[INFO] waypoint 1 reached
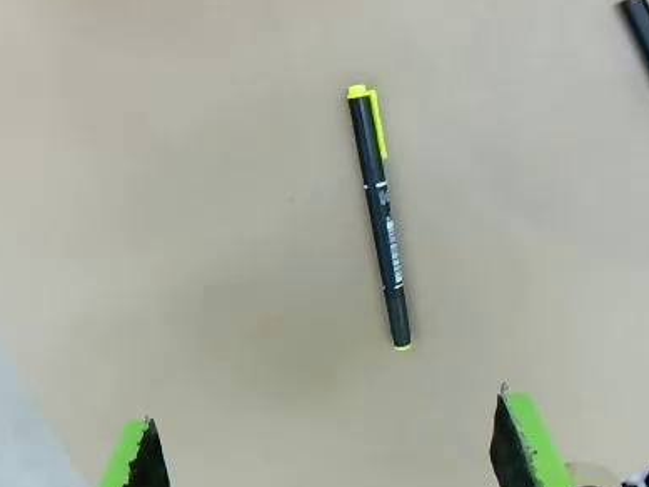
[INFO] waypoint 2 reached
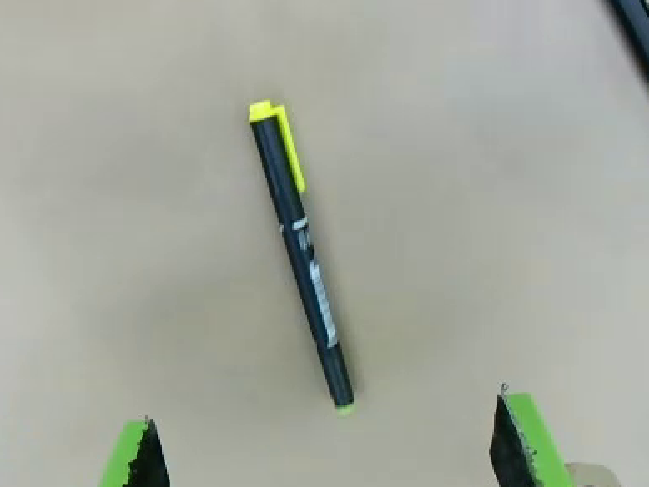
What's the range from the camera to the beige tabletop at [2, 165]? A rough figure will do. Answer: 0.23 m.
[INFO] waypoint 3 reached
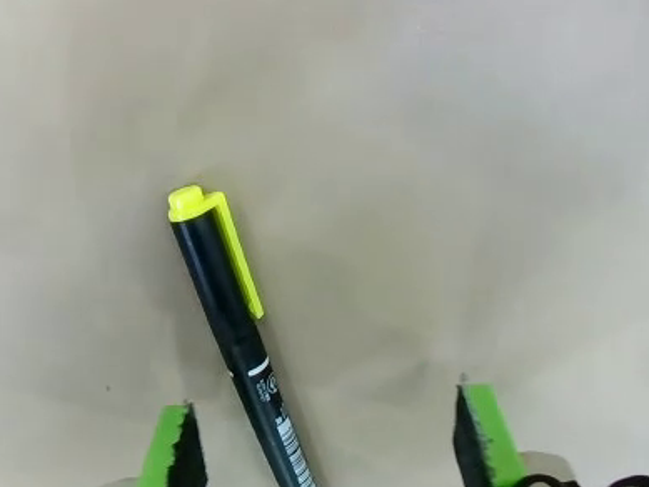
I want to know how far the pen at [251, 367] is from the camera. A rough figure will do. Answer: 0.15 m.
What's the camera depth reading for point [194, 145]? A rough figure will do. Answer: 0.14 m.
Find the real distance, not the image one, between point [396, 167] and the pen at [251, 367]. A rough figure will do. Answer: 0.06 m.
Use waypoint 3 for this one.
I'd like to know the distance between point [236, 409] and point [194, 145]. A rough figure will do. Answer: 0.07 m.
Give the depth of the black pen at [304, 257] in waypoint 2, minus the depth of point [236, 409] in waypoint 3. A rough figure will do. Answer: 0.07 m.
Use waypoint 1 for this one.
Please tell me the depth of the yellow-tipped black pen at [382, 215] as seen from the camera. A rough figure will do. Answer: 0.29 m.
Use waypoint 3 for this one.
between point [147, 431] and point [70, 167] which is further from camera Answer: Point [147, 431].
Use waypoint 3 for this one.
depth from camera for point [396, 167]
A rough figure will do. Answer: 0.14 m.
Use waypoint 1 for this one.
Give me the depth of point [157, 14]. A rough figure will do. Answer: 0.28 m.
